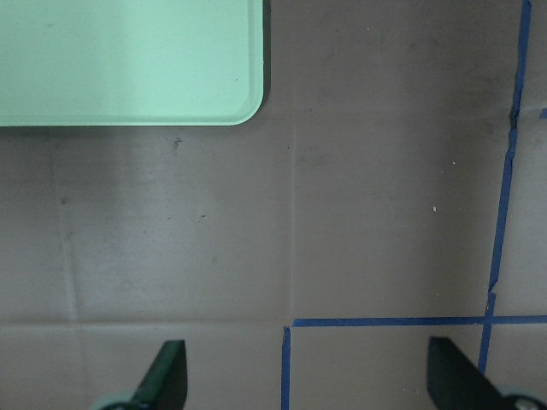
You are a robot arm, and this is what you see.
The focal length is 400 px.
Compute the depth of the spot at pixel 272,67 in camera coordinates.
roughly 39 cm
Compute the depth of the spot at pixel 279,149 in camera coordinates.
roughly 41 cm
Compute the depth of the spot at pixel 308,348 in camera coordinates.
roughly 46 cm
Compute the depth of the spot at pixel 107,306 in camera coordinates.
roughly 44 cm
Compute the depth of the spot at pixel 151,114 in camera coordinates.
roughly 40 cm
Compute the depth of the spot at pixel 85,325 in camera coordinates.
roughly 44 cm
